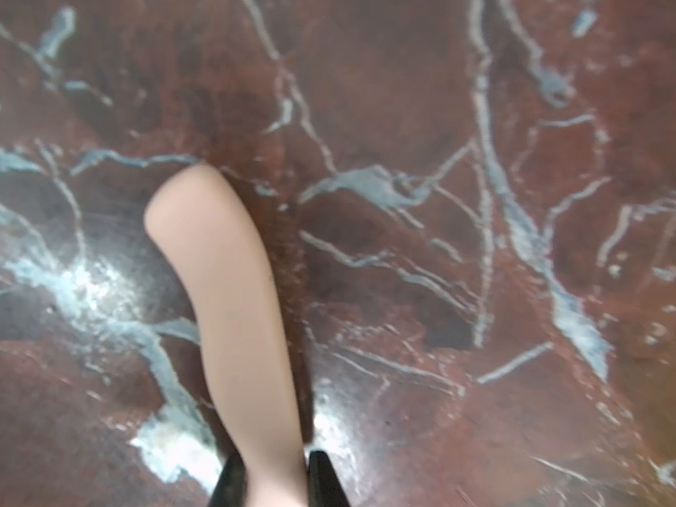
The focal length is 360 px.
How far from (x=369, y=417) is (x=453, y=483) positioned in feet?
0.133

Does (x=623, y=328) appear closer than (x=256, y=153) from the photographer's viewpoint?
No

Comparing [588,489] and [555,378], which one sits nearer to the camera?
[555,378]

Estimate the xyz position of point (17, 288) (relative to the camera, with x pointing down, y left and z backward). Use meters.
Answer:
(0.007, 0.070, -0.066)

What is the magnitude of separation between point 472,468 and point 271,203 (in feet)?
0.331

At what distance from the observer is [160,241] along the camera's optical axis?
2.63 inches

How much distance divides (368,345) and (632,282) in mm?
71

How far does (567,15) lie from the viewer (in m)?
0.081

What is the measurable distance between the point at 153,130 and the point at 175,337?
0.044 m

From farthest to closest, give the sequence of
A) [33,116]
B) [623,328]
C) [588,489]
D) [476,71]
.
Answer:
[588,489] → [623,328] → [476,71] → [33,116]

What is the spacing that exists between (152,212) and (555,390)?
11.9 centimetres

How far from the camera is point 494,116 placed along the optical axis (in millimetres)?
84

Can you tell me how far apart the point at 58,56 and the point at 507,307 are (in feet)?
0.371

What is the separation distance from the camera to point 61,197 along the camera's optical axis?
0.064 meters

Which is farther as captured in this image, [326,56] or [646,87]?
[646,87]

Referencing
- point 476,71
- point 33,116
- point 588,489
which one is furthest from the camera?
point 588,489

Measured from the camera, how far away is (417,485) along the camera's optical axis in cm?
11.5

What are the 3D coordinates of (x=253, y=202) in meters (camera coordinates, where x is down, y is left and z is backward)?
(-0.010, 0.019, -0.075)

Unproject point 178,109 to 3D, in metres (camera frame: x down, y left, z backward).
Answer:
(-0.026, 0.031, -0.066)

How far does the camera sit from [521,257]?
0.319ft

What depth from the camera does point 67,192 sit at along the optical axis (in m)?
0.064

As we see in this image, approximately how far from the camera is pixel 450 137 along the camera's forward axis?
0.083 metres

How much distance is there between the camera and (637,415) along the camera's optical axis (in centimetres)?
12.7
